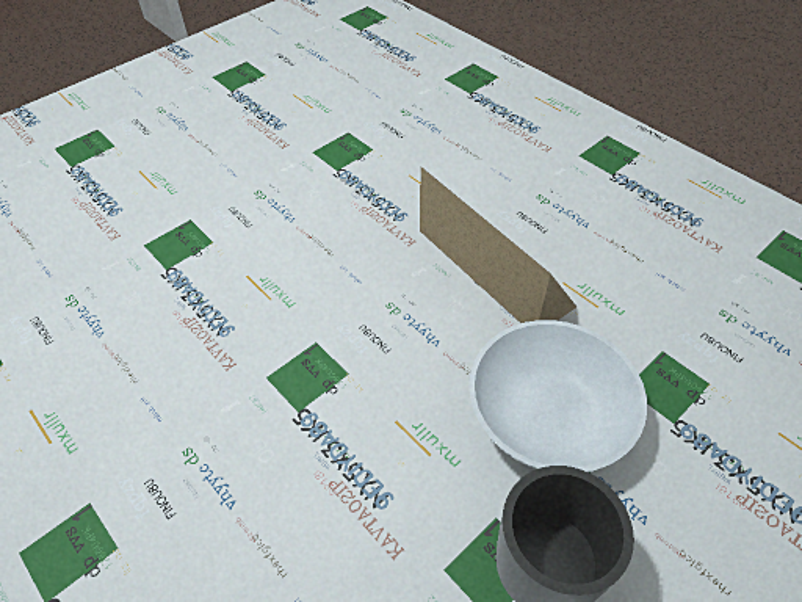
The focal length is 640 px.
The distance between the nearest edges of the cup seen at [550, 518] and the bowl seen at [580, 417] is 7 millimetres.
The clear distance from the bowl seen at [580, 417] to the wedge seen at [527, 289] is 9 millimetres.
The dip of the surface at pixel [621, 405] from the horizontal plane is 54 degrees.
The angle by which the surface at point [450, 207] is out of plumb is 0 degrees.
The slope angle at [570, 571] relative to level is 0 degrees.
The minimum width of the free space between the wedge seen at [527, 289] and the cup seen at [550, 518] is 110 millimetres.
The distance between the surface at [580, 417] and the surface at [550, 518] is 63 millimetres.
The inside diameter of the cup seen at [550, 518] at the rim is 48 millimetres.
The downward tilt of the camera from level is 51 degrees.
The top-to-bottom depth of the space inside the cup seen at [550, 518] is 46 millimetres.
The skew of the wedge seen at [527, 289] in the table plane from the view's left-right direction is 53 degrees.
